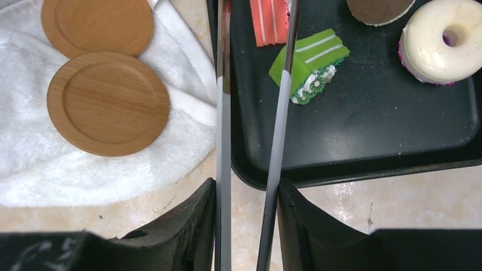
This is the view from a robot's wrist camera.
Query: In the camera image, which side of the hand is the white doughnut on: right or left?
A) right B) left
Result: A
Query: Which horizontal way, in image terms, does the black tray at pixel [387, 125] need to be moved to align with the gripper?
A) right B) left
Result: B
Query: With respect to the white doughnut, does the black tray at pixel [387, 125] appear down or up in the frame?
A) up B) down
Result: B
